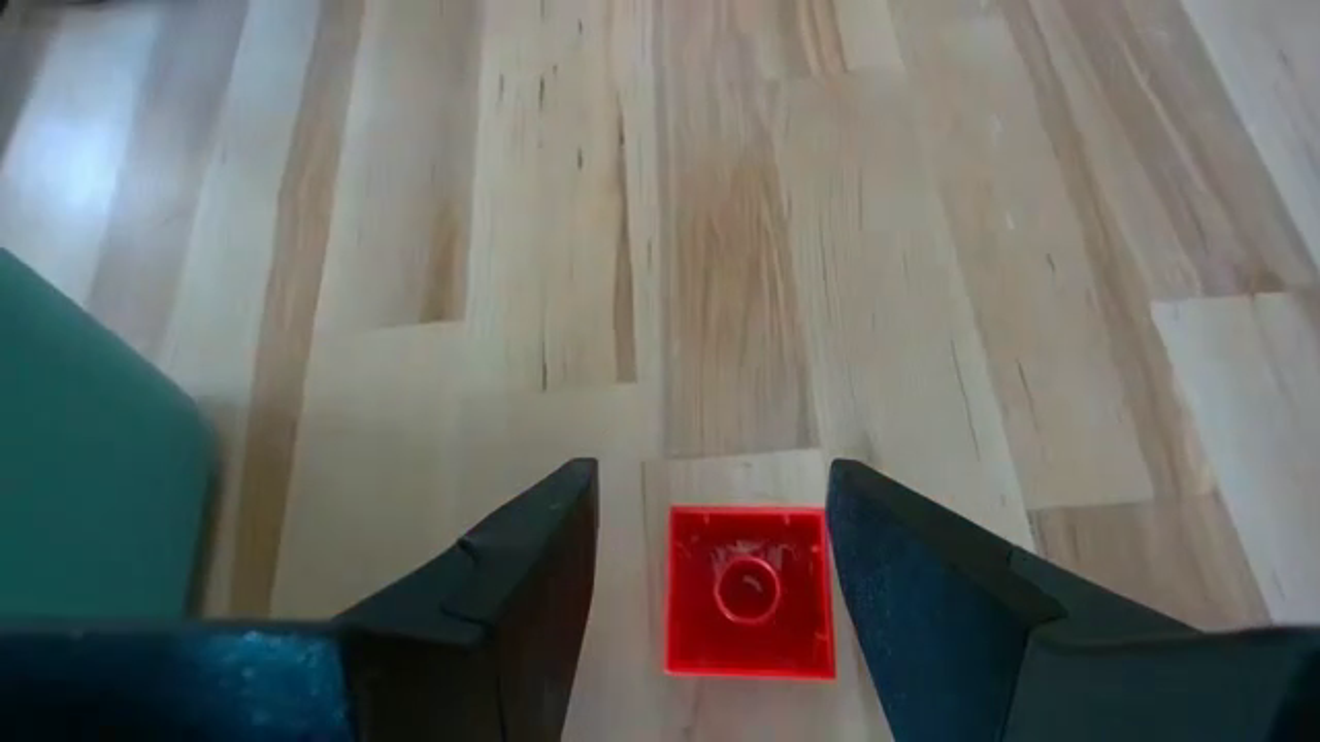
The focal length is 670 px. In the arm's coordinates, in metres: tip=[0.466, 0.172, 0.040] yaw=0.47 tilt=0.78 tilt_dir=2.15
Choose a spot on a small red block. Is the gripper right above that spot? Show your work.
Small red block: at (749, 619)
Spot straight below the gripper: (731, 526)
Gap right in the picture ≈ 0.003 m
Gap up in the picture ≈ -0.018 m
Picture right, in the arm's axes = (cos(yaw), sin(yaw)) = (cos(0.47), sin(0.47)) = (0.892, 0.453)
Picture up, in the arm's axes = (-sin(yaw), cos(yaw)) = (-0.453, 0.892)
Move = gap right × picture right + gap up × picture up = 0.003 × (0.892, 0.453) + (-0.018) × (-0.453, 0.892) = (0.011, -0.015) m
Goal = tip + move = (0.466, 0.172) + (0.011, -0.015) = (0.477, 0.157) m
Distance to move = √(0.011² + (-0.015)²) = 0.019 m
Lined up (within 0.02 m)? 0.019 < 0.02, so yes
